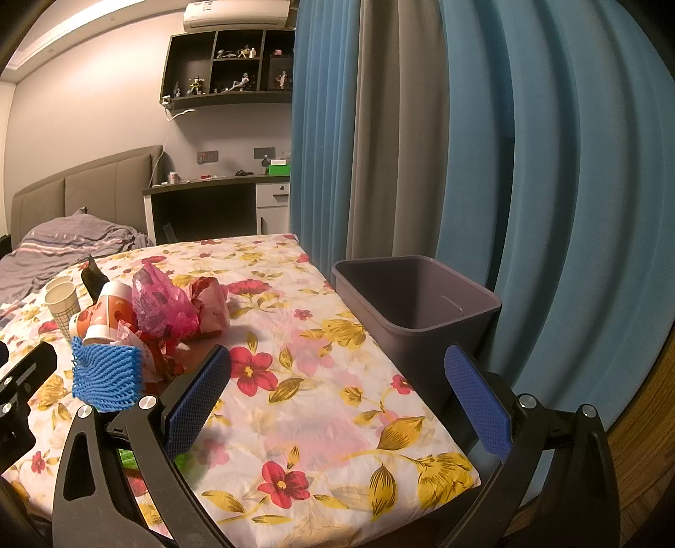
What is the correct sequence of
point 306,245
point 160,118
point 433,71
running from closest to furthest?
1. point 433,71
2. point 306,245
3. point 160,118

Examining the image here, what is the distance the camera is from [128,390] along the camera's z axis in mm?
139

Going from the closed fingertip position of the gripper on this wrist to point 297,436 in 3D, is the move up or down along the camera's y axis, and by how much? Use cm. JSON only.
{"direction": "down", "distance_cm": 9.8}

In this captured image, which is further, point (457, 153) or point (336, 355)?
point (457, 153)

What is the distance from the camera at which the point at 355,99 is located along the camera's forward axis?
58.6cm

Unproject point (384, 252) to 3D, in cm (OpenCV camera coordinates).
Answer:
(11.9, -5.5, 62.5)

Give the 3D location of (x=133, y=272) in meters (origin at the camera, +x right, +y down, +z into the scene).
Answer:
(-0.466, -0.006, 0.470)

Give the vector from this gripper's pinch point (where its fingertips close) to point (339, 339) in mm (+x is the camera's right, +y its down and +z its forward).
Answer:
(4, 43, 191)

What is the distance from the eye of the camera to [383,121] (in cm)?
51.5

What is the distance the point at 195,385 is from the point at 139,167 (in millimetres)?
2033

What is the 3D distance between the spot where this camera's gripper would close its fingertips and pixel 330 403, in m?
0.13

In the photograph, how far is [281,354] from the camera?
0.29m

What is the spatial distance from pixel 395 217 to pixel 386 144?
17.3 centimetres

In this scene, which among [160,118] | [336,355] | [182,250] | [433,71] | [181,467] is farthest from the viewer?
[160,118]

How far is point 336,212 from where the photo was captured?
729 mm

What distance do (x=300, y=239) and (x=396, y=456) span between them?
4.119 feet

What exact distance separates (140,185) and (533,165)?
203.8cm

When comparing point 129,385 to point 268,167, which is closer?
point 129,385

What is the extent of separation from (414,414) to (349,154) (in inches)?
24.77

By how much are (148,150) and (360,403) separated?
2147 millimetres

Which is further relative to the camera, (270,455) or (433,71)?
(433,71)

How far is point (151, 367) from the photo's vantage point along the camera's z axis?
8.23 inches

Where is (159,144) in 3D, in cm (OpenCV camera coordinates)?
(-137.9, -102.9, 151.0)

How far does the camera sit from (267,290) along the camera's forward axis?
1.427ft

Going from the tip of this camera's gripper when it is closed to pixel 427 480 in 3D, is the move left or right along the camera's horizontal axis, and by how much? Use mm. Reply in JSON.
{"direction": "right", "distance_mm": 69}

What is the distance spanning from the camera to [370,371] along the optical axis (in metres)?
0.27

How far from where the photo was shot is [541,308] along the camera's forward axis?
27.1 centimetres
